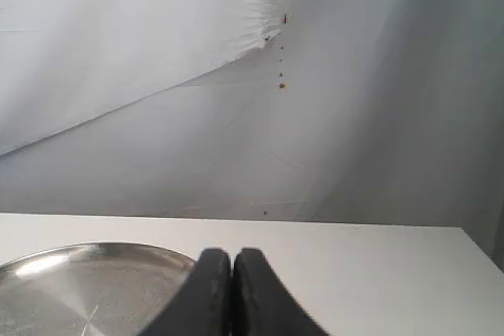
The plate @ [35, 321], left of the hand or right of it?
left
Does the TCP fall short of the plate @ [35, 321] after 0.6 m along its heading? (Y/N)
N
